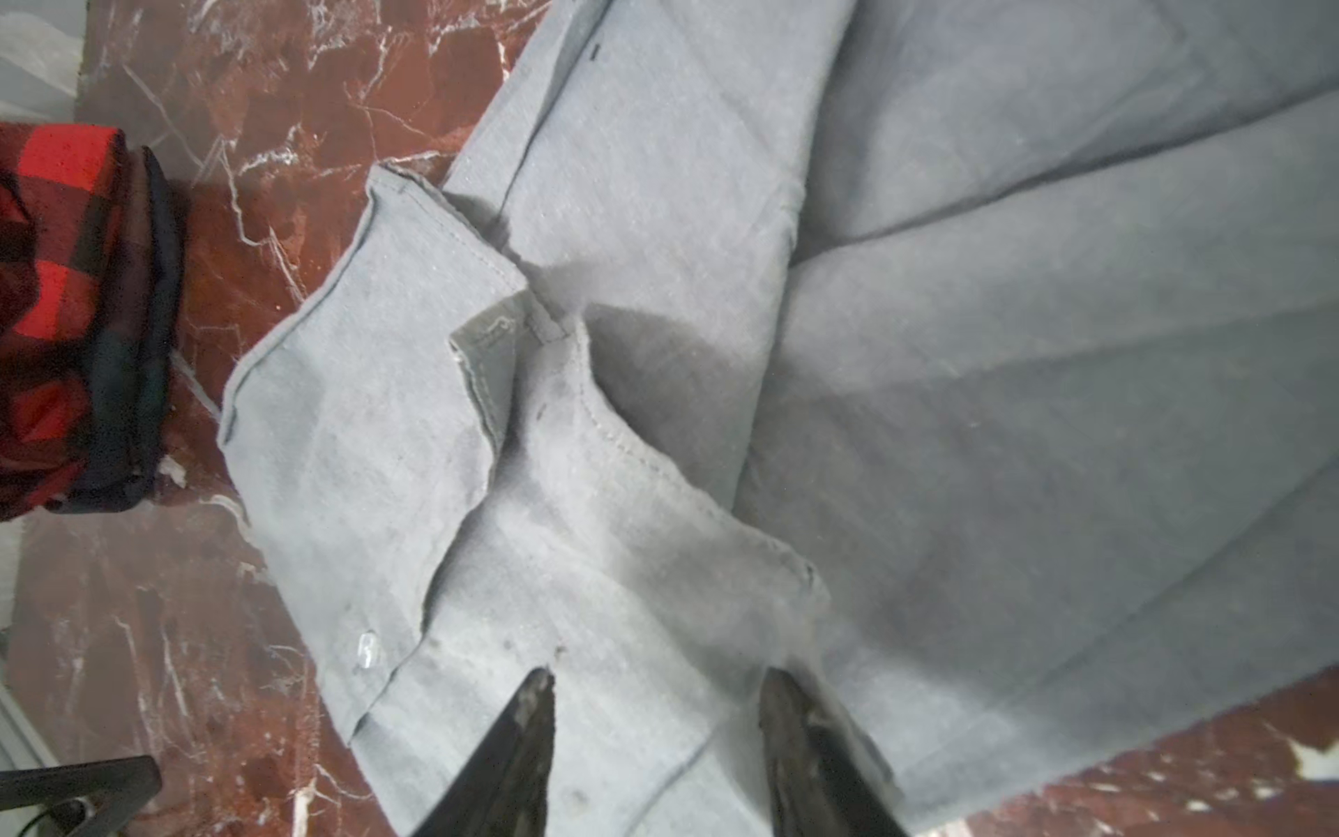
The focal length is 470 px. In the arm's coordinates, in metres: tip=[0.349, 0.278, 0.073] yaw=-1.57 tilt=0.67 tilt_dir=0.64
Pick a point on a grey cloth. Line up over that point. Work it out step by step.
Grey cloth: at (881, 289)
Spot straight below the gripper: (717, 613)
Gap right in the image ~ 0.045 m
Gap up in the image ~ 0.079 m
Image right, in the arm's axes = (cos(yaw), sin(yaw)) = (cos(-1.57), sin(-1.57)) = (0.001, -1.000)
Image up, in the arm's axes = (-sin(yaw), cos(yaw)) = (1.000, 0.001)
Move = gap right * image right + gap up * image up = 0.045 * (0.001, -1.000) + 0.079 * (1.000, 0.001) = (0.079, -0.045) m
Goal = tip + move = (0.349, 0.278) + (0.079, -0.045) = (0.428, 0.233) m
Length of the move = sqrt(0.079**2 + (-0.045)**2) = 0.091 m
Lined up to begin with (within 0.02 m)? 0.091 >= 0.02, so no
